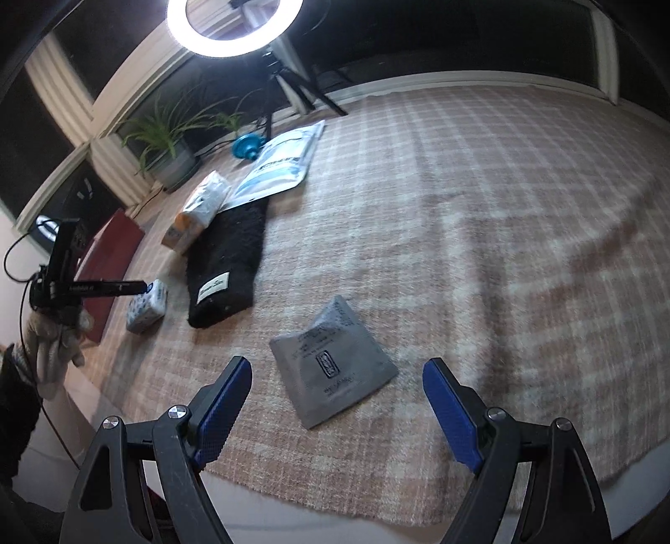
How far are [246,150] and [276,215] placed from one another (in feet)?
0.800

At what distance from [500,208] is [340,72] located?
1.757 ft

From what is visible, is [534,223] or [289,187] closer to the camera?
[534,223]

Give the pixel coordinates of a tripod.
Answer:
(271, 64)

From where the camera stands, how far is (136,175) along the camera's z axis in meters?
0.676

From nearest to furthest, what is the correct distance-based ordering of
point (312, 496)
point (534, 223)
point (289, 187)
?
point (312, 496), point (534, 223), point (289, 187)

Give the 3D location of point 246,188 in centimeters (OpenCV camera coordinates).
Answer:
(-12.5, -14.4, 33.0)

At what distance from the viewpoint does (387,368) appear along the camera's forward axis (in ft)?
0.515

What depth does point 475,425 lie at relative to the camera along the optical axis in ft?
0.212

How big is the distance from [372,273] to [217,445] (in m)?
0.164

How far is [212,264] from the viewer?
260 mm

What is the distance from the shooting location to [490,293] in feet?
0.517

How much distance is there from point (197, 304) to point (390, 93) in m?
0.546

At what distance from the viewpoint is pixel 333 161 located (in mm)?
324

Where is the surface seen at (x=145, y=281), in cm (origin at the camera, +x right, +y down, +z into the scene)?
(-33.1, -1.4, 36.3)

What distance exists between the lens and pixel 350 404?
0.499 feet

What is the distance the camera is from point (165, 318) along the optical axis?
27.9cm

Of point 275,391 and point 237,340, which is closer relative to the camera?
point 275,391

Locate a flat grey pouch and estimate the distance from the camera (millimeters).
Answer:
(332, 368), 163 millimeters
